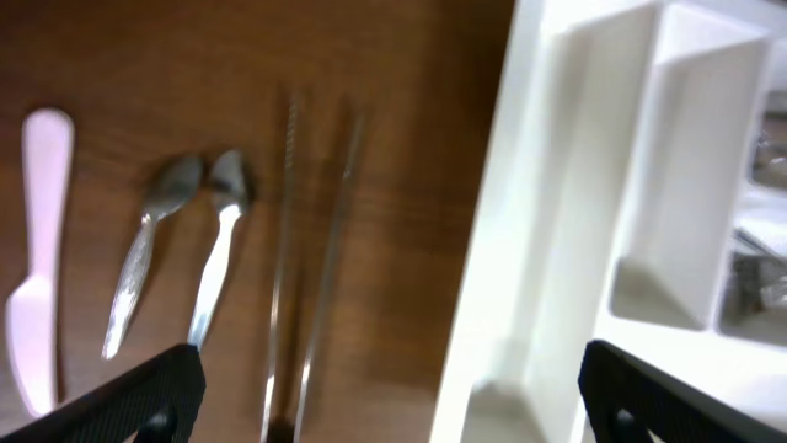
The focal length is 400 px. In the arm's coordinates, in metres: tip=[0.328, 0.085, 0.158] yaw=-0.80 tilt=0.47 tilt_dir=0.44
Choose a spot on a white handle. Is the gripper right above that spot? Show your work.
White handle: pixel (214, 272)
Going straight down, the gripper lands at: (350, 269)
Offset right in the picture: about -0.085 m
Offset up in the picture: about -0.001 m
Picture right, in the arm's axes = (cos(yaw), sin(yaw)) = (cos(-0.80), sin(-0.80)) = (0.697, -0.717)
Picture up, in the arm's axes = (-sin(yaw), cos(yaw)) = (0.717, 0.697)
Move = offset right * picture right + offset up * picture up = -0.085 * (0.697, -0.717) + (-0.001) * (0.717, 0.697) = (-0.060, 0.060) m
Target = tip + move = (0.328, 0.085) + (-0.060, 0.060) = (0.268, 0.145) m
Length of the move = sqrt((-0.060)^2 + 0.060^2) = 0.085 m
Lined up (within 0.02 m)? 0.085 >= 0.02, so no
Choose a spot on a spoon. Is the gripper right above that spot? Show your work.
Spoon: pixel (176, 186)
Going straight down, the gripper lands at: (350, 269)
Offset right in the picture: about -0.103 m
Offset up in the picture: about 0.052 m
Picture right, in the arm's axes = (cos(yaw), sin(yaw)) = (cos(-0.80), sin(-0.80)) = (0.697, -0.717)
Picture up, in the arm's axes = (-sin(yaw), cos(yaw)) = (0.717, 0.697)
Move = offset right * picture right + offset up * picture up = -0.103 * (0.697, -0.717) + 0.052 * (0.717, 0.697) = (-0.035, 0.110) m
Target = tip + move = (0.328, 0.085) + (-0.035, 0.110) = (0.293, 0.195) m
Length of the move = sqrt((-0.035)^2 + 0.110^2) = 0.115 m
Lined up (within 0.02 m)? 0.115 >= 0.02, so no
